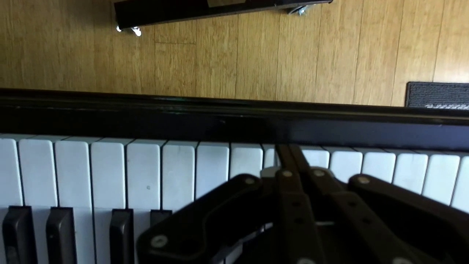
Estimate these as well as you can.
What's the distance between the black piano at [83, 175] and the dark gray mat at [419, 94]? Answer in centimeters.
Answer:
108.9 cm
